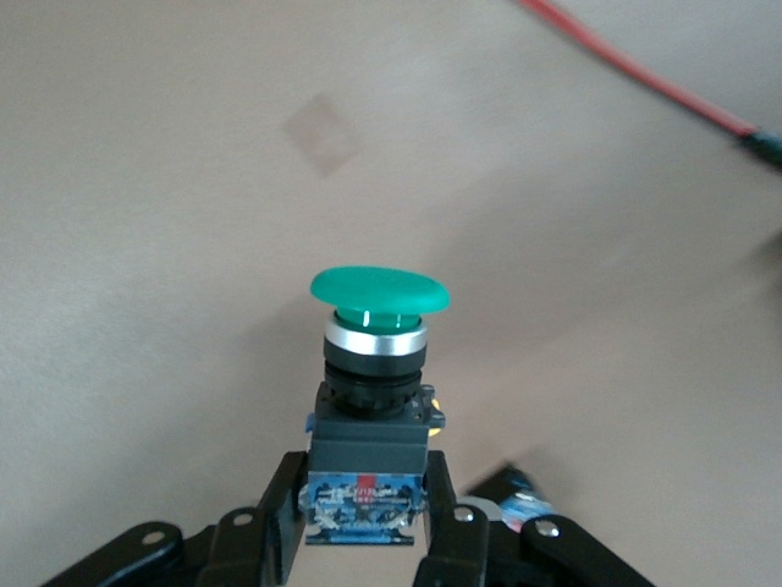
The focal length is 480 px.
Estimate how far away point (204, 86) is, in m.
0.20
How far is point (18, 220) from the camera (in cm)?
20.1
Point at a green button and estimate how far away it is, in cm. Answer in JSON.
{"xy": [375, 299], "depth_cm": 12.8}
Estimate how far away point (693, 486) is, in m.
0.27
